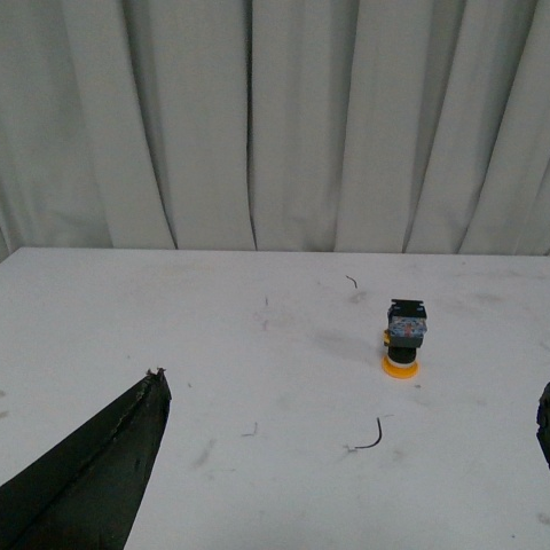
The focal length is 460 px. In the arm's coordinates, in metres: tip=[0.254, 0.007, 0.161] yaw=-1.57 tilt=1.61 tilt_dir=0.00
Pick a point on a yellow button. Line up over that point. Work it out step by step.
Yellow button: pixel (403, 339)
Spot straight below the gripper: below the picture
Gap right in the picture ≈ 0.093 m
Gap up in the picture ≈ 0.291 m
Picture right, in the arm's axes = (cos(yaw), sin(yaw)) = (cos(-1.57), sin(-1.57)) = (0.001, -1.000)
Picture up, in the arm's axes = (-sin(yaw), cos(yaw)) = (1.000, 0.001)
Move = gap right · picture right + gap up · picture up = 0.093 · (0.001, -1.000) + 0.291 · (1.000, 0.001) = (0.291, -0.093) m
Target = tip + move = (0.254, 0.007) + (0.291, -0.093) = (0.545, -0.086) m
Distance to move = √(0.291² + (-0.093)²) = 0.305 m
Lined up before moving (within 0.02 m)? 0.305 ≥ 0.02, so no
